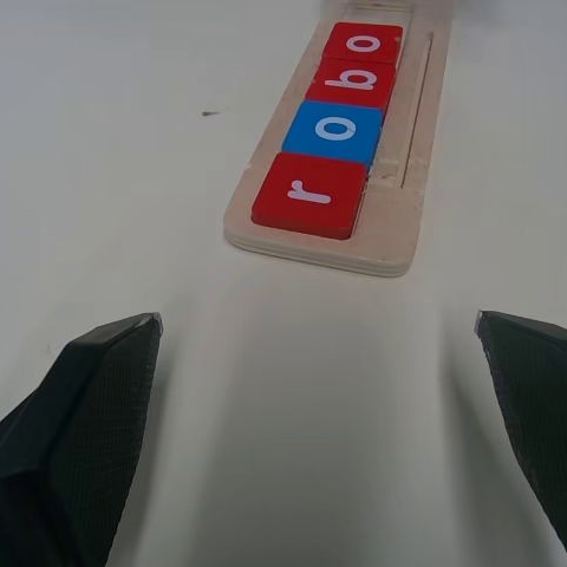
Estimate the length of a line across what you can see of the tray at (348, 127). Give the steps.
True span ≈ 5.7 cm
Edge pixels: (273, 116), (432, 141)
Apparent span = √((432 - 273)² + (141 - 116)²) = 161 px
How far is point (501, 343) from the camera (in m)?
0.095
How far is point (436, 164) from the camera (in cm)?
16.2
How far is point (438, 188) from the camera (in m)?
0.154
